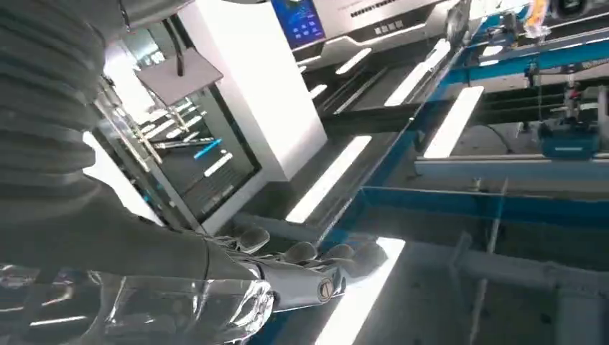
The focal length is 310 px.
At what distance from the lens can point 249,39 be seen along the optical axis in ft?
11.18

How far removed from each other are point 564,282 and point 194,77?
2.42 m

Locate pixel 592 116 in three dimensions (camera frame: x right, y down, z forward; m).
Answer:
(1.761, -0.363, 1.887)

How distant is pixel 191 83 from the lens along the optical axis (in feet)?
4.38

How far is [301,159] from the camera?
415.8 centimetres

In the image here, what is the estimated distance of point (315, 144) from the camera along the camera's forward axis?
4.32 metres

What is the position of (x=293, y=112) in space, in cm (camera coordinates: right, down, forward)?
(-14.5, -80.1, 397.5)

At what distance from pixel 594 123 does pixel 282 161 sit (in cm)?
290.0

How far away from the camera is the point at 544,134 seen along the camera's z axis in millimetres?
2070

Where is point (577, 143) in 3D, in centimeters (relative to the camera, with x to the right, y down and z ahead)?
(171.7, -20.1, 193.5)

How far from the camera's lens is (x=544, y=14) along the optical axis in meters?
1.67

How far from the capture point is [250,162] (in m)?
4.21

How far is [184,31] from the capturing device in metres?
3.37

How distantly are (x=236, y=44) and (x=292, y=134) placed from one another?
125.7 cm

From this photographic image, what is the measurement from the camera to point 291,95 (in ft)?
12.87
